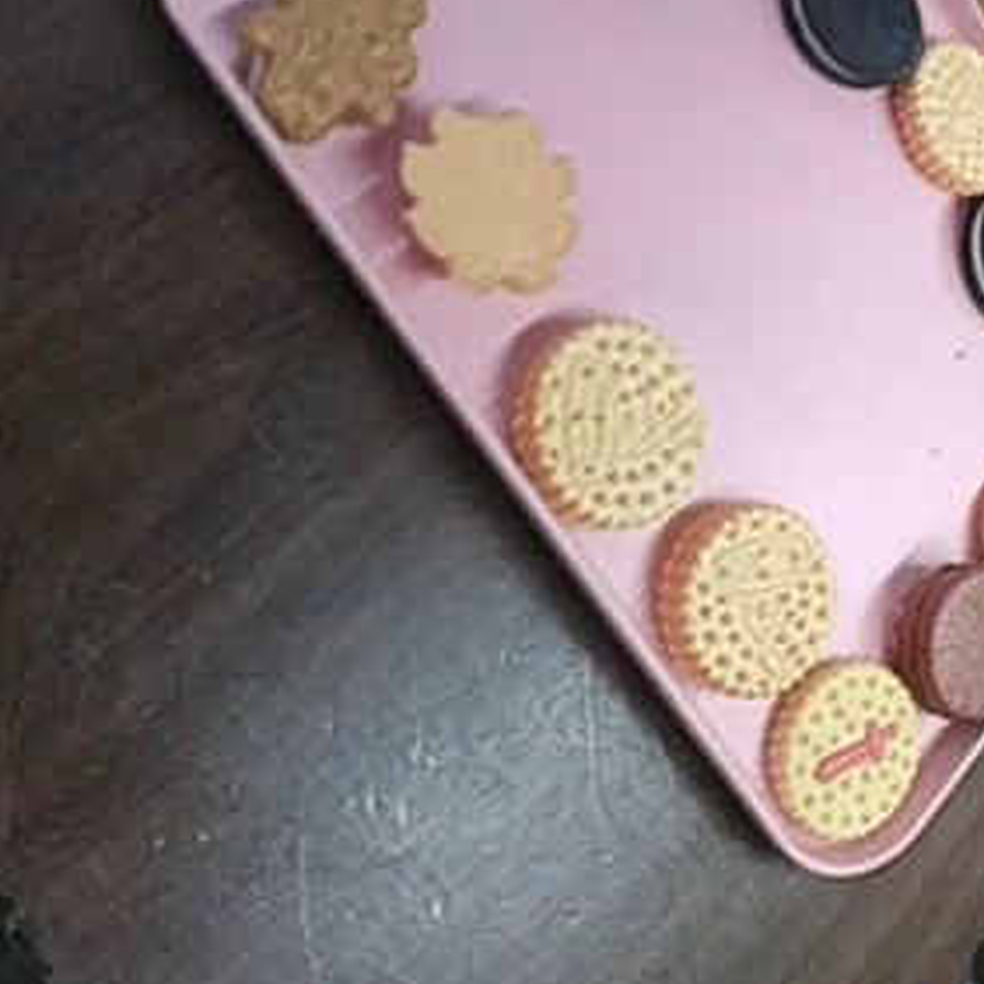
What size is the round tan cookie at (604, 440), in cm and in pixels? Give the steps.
Real size ≈ 4.8 cm
Opposite edges: (604, 320), (604, 530)
Size in pixels = 530 - 320 = 210 px
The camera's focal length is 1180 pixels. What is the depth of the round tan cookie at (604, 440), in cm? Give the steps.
Distance = focal length × real size / size in pixels = 1180 × 4.8 / 210 = 27.0 cm
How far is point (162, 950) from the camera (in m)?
0.221
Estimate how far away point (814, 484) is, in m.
0.300
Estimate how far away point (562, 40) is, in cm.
28.5
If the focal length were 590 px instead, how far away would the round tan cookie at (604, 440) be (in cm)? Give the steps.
Distance = focal length × real size / size in pixels = 590 × 4.8 / 210 = 13.5 cm
